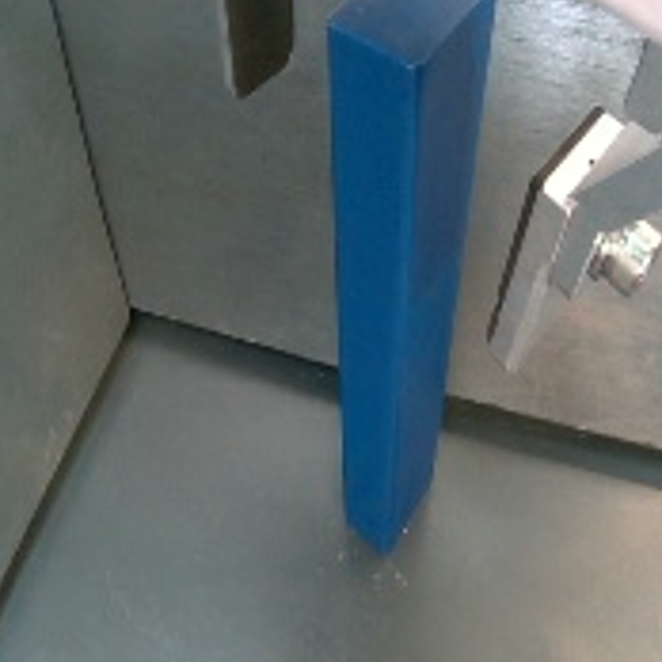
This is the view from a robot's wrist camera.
Depth reading at the point at x=439, y=526? Spell it out. twenty-two centimetres
The point at x=557, y=584 vs the point at x=176, y=77, which is nearer the lens? the point at x=557, y=584
Estimate the distance from the camera to the point at x=321, y=351. Spell it out. twenty-five centimetres
How far is the point at x=321, y=351 away from the point at x=317, y=39? Spell it out. ten centimetres
Less than 10 centimetres from the camera: is that where the point at x=580, y=370 is? (yes/no) no
Has the point at x=321, y=173 got more than 50 centimetres of space between it and the camera? (yes/no) no
